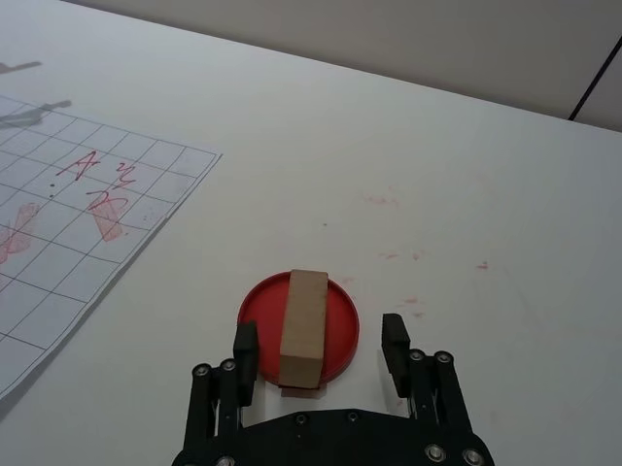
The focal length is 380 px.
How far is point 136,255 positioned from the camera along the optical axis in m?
0.243

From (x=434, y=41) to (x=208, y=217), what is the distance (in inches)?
11.16

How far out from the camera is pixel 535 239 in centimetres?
27.2

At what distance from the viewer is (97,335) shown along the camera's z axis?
0.209 meters

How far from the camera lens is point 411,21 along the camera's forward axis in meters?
0.367

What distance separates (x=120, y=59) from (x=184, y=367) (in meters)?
0.335

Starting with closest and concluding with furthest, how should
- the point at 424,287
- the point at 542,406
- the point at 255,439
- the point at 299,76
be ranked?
1. the point at 255,439
2. the point at 542,406
3. the point at 424,287
4. the point at 299,76

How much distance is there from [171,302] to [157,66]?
0.893 ft

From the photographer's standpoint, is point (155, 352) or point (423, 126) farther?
point (423, 126)

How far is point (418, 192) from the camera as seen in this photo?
0.294 metres

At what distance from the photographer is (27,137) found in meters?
0.304

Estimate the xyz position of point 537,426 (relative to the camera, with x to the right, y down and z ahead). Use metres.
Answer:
(0.114, 0.098, 0.192)

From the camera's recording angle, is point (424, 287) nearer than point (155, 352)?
No

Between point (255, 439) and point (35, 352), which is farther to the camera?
point (35, 352)

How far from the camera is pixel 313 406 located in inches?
7.48

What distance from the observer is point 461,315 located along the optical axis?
230 mm

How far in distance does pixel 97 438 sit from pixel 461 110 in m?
0.377

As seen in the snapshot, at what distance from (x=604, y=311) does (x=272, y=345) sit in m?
0.208

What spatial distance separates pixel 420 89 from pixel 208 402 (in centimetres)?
35.5

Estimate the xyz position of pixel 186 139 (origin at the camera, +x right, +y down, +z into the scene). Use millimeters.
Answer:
(-105, -78, 315)

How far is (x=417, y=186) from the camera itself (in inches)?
11.71

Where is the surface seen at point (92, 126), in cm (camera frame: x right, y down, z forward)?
(-18.4, -8.9, 31.7)

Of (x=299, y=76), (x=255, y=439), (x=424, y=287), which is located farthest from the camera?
(x=299, y=76)
